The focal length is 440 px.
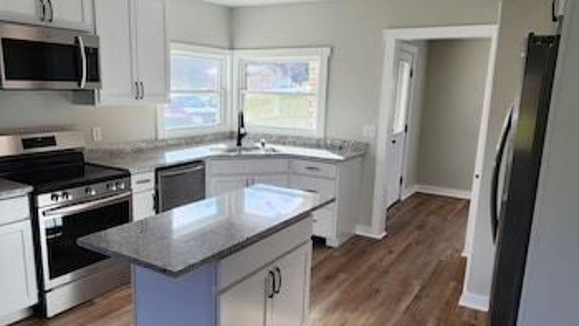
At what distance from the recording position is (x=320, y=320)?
2.97m

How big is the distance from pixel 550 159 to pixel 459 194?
203 inches

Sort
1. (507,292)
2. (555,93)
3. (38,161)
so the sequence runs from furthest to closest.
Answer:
(38,161)
(507,292)
(555,93)

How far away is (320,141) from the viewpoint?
4.71m

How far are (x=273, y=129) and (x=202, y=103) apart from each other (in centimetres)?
85

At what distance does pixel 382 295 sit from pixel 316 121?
2036 mm

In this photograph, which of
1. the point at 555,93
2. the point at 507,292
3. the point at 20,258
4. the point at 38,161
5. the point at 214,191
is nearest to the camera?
the point at 555,93

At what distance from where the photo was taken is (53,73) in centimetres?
291

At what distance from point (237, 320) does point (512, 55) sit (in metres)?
2.36

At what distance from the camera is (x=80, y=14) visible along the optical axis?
3.09 m

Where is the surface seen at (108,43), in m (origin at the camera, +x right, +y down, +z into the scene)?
(-1.40, -0.91, 3.30)

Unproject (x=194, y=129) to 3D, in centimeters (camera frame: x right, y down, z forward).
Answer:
(-105, -36, 470)

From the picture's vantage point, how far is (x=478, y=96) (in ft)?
20.3

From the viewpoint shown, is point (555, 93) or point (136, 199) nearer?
point (555, 93)

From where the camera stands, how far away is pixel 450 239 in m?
4.71

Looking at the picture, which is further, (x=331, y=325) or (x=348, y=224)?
(x=348, y=224)

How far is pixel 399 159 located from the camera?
19.4ft

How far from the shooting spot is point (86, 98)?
3.36m

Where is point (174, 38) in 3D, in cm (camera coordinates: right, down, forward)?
(-115, -122, 428)

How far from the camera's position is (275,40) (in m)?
4.79

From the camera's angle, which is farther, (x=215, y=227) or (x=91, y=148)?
(x=91, y=148)

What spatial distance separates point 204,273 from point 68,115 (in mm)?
2305

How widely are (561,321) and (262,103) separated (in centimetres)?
388
